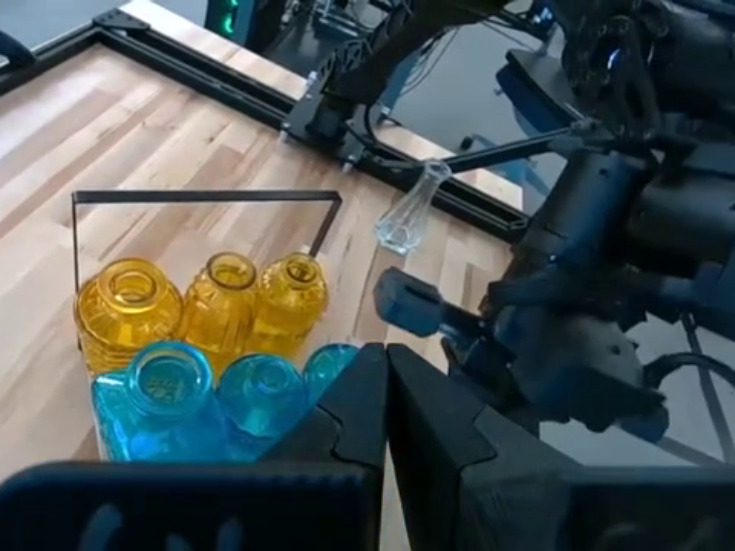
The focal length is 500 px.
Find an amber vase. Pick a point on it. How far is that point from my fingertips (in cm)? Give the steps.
Where the fingertips would meet: pixel (390, 366), depth ≈ 11.0 cm
Amber vase: pixel (129, 300), depth ≈ 33.1 cm
Forward = object depth − fingertip depth = 33.1 − 11.0 = 22.1 cm
Right of the fingertips ≈ -15.4 cm
Down from the fingertips ≈ -0.5 cm
Distance = √(forward² + right² + down²) = √(22.1² + (-15.4)² + (-0.5)²) = 26.9 cm
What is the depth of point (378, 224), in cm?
68.6
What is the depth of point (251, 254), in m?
0.585
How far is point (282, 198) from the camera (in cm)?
39.4
